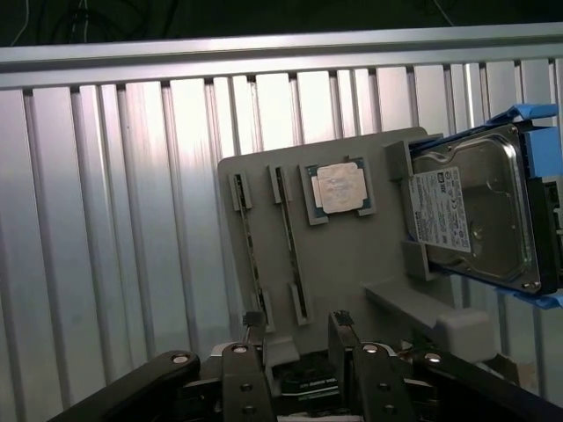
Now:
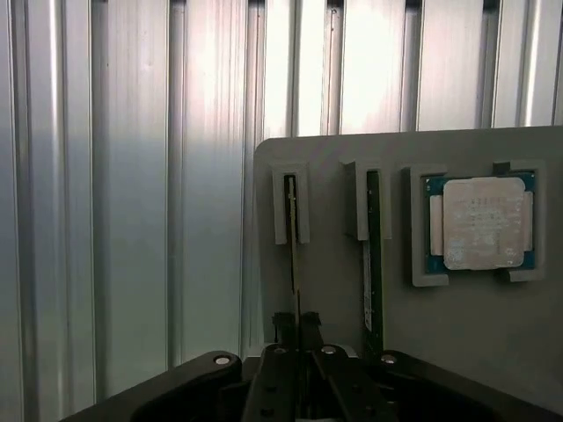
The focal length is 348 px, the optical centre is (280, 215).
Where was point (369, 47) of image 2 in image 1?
[272, 103]
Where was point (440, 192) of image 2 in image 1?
[316, 174]
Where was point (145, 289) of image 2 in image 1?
[165, 250]
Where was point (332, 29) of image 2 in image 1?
[251, 95]
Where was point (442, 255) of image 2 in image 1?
[322, 206]
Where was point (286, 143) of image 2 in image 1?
[233, 159]
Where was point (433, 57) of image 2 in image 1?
[306, 105]
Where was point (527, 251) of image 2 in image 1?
[365, 199]
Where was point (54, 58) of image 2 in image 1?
[98, 127]
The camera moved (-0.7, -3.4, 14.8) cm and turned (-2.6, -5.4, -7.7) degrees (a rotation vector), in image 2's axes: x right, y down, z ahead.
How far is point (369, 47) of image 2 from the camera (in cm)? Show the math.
Same point in image 1: (272, 103)
Lens distortion: small
Corrected for the turn = (272, 103) rotated by (2.6, 5.4, 7.7) degrees = (321, 87)
Shift in x = 321 − 369 = -48 px
Pixels from centre = 321 − 280 = 41 px
Depth = (focal length × move right − pixels from centre × move ahead) ÷ shift = (348 × (-0.7) − 41 × 14.8) ÷ (-48) = (-243.6 − 606.8) ÷ (-48) = -850.4 ÷ (-48) = 17.7 cm
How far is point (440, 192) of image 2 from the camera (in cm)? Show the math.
Same point in image 1: (316, 174)
Lens distortion: small
Corrected for the turn = (316, 174) rotated by (2.6, 5.4, 7.7) degrees = (356, 165)
Shift in x = 356 − 440 = -84 px
Pixels from centre = 356 − 280 = 76 px
Depth = (focal length × move right − pixels from centre × move ahead) ÷ shift = (348 × (-0.7) − 76 × 14.8) ÷ (-84) = (-243.6 − 1124.8) ÷ (-84) = -1368.4 ÷ (-84) = 16.3 cm
